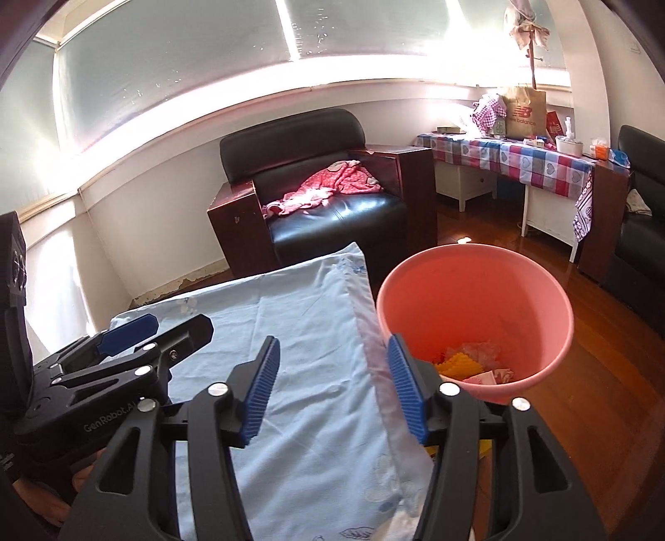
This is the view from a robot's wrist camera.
Query: Estimate how far from the lens point (291, 146) is.
Result: About 1233mm.
Query: Is point (424, 398) at less than 100mm from the camera? Answer yes or no.
Result: Yes.
Query: Depth check: is point (237, 409) in front of point (532, 144) from the camera's point of view? Answer yes or no.
Result: Yes.
